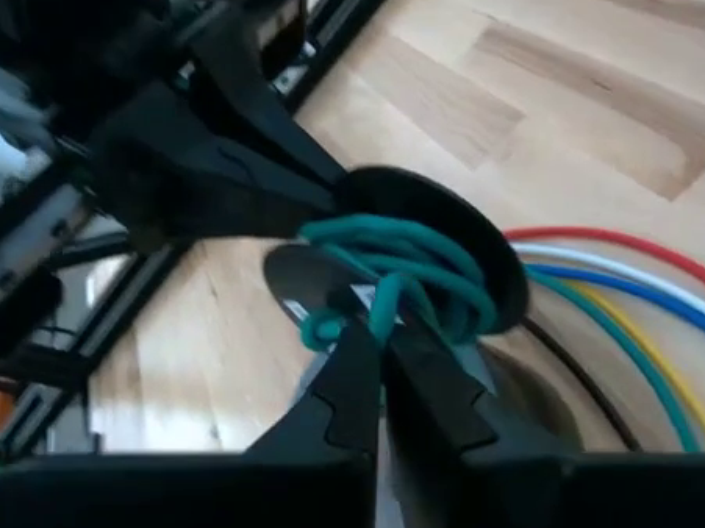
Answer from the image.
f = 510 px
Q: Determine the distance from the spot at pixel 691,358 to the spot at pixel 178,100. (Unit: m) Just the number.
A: 0.209
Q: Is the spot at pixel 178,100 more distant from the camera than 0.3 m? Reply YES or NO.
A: NO.
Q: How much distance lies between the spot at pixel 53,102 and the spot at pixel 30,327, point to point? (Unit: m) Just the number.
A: 0.070
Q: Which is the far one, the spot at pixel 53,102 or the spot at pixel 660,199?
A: spot at pixel 660,199
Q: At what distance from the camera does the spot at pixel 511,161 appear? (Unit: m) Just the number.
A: 0.292
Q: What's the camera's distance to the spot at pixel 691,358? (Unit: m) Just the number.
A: 0.201
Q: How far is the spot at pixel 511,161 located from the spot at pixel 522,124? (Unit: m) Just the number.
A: 0.025
